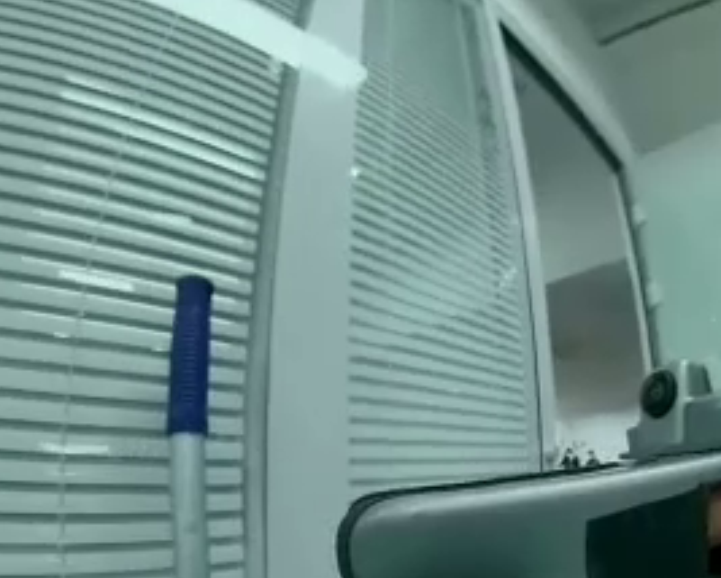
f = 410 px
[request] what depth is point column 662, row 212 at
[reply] 140 cm
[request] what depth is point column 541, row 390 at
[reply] 66 cm
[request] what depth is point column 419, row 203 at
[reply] 61 cm
